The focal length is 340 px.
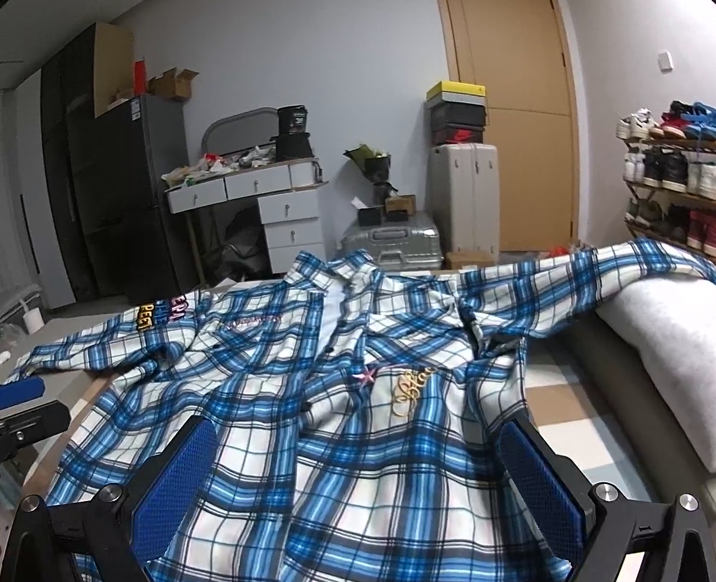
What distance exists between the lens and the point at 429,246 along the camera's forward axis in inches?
61.31

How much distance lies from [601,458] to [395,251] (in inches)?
55.51

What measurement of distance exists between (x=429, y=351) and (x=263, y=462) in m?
0.23

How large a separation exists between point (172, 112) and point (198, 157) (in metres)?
0.41

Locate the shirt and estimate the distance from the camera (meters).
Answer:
(350, 379), 0.312 meters

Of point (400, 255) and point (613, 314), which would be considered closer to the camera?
point (613, 314)

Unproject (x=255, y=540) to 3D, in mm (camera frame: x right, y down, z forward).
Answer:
(-70, 167, 178)

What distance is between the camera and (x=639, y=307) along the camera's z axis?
0.23m

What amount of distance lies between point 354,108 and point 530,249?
4.901 ft

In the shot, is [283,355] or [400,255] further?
[400,255]

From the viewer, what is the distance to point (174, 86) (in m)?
1.78

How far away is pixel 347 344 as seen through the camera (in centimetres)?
41.0

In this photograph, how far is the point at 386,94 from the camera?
1.91 metres

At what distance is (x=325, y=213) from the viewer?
6.367 ft

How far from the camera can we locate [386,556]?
169 millimetres

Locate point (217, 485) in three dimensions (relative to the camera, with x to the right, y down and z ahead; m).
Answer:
(-0.112, 0.152, 0.222)

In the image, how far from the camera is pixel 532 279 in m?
0.43

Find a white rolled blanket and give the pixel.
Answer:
(697, 368)

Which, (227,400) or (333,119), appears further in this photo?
(333,119)

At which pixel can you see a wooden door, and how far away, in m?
[510, 104], 1.834 m

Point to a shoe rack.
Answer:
[681, 181]
